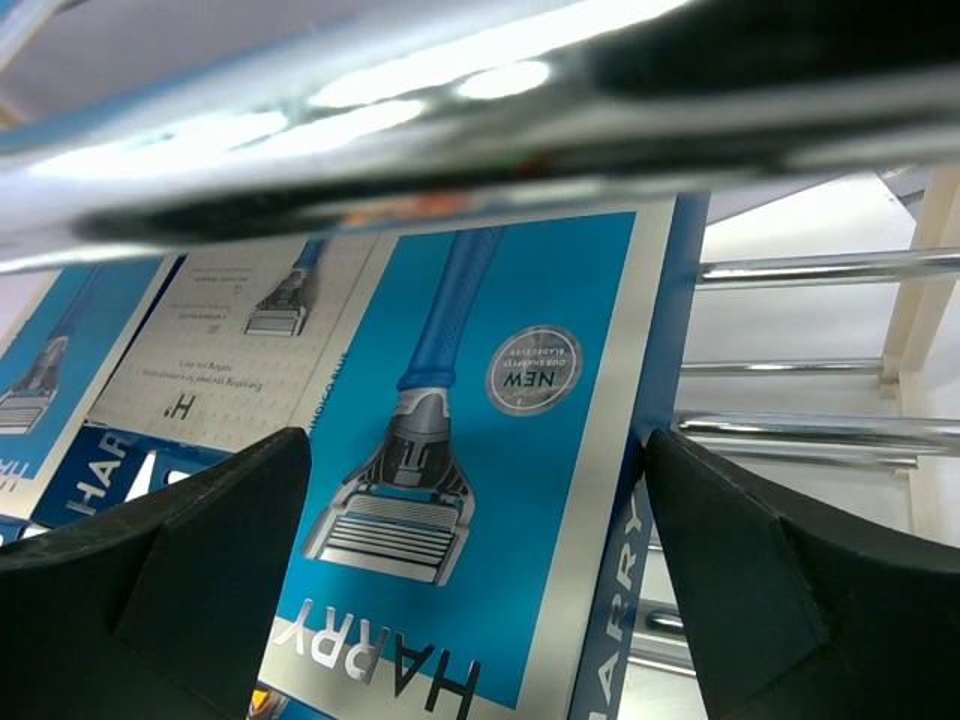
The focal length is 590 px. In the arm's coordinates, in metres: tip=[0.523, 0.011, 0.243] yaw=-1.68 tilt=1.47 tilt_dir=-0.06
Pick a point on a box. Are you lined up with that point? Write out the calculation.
Box: pixel (482, 423)
Where the gripper would land if it went straight down: (486, 453)
Offset right in the image ≈ -0.001 m
Offset up in the image ≈ 0.010 m
Image right, in the arm's axes = (cos(yaw), sin(yaw)) = (cos(-1.68), sin(-1.68)) = (-0.109, -0.994)
Image up, in the arm's axes = (-sin(yaw), cos(yaw)) = (0.994, -0.109)
Move = offset right × image right + offset up × image up = -0.001 × (-0.109, -0.994) + 0.010 × (0.994, -0.109) = (0.010, 0.000) m
Target = tip + move = (0.523, 0.011) + (0.010, 0.000) = (0.533, 0.011) m
Distance to move = √(0.010² + 0.000²) = 0.010 m
Lined up (within 0.02 m)? 0.010 < 0.02, so yes
